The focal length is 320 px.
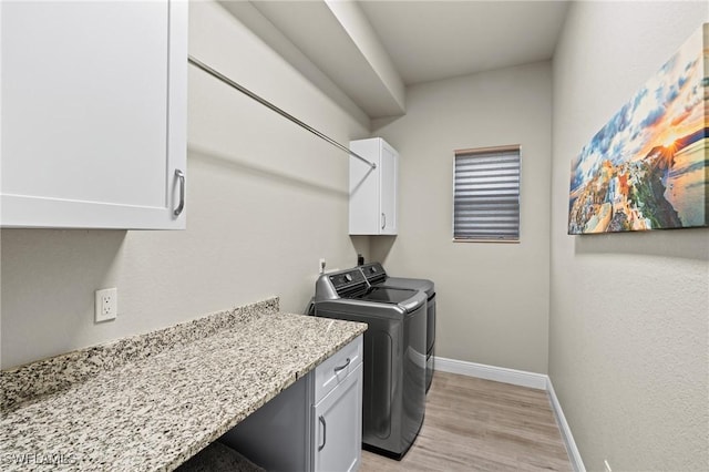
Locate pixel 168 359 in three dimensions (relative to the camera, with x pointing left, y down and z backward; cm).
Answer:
(71, 47, -121)

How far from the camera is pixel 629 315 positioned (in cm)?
111

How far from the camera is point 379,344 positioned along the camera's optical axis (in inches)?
74.4

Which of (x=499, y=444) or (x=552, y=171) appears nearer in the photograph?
(x=499, y=444)

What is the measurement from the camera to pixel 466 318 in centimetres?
306

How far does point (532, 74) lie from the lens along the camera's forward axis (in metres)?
2.84

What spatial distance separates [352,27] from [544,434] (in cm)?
300

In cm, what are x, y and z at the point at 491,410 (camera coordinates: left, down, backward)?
(-106, 135, -244)

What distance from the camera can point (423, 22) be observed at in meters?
2.32

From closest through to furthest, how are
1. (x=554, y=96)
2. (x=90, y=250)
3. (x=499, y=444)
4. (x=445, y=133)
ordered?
1. (x=90, y=250)
2. (x=499, y=444)
3. (x=554, y=96)
4. (x=445, y=133)

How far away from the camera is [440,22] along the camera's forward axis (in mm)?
2316

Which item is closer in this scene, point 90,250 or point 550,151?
point 90,250

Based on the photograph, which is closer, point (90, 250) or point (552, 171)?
point (90, 250)

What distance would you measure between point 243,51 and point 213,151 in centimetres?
63

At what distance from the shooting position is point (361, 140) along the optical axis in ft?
9.76

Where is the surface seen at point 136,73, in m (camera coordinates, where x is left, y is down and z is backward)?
(0.61, -0.46, -0.89)

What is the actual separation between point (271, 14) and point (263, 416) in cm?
207

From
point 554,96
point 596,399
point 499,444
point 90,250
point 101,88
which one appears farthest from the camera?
point 554,96

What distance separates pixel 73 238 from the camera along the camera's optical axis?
104cm

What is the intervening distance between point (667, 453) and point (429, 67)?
117 inches

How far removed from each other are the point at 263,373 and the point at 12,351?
70 cm

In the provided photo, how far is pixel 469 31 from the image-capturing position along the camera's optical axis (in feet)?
7.92

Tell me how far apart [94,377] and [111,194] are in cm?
66
